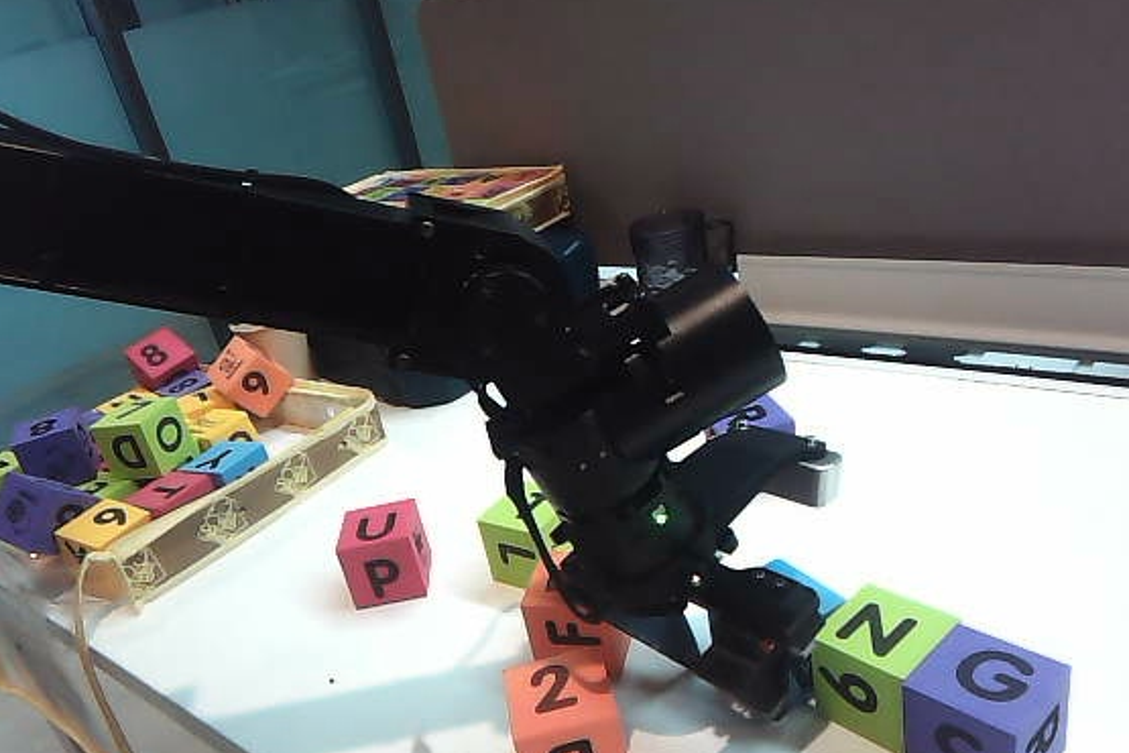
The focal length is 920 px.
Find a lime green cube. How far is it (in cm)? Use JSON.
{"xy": [145, 440], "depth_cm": 75.6}
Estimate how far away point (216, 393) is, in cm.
90.2
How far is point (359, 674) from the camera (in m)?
0.570
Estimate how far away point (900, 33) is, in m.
0.766
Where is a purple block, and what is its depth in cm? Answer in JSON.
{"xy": [987, 715], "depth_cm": 38.4}
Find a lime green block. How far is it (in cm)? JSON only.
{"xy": [877, 635], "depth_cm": 43.6}
